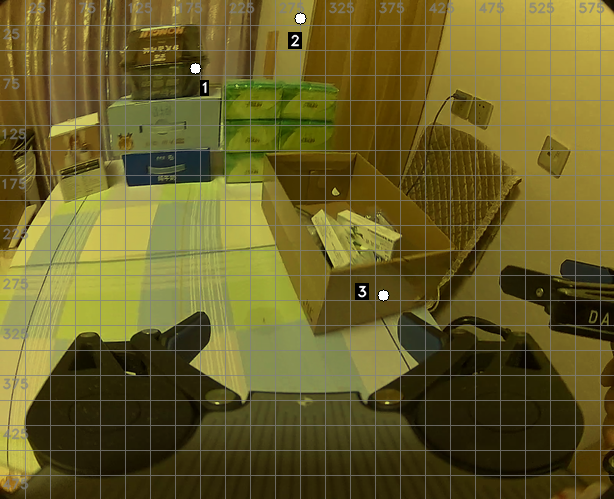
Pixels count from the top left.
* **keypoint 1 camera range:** 519 millimetres
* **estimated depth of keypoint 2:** 721 millimetres
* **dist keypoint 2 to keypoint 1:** 462 millimetres
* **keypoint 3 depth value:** 390 millimetres
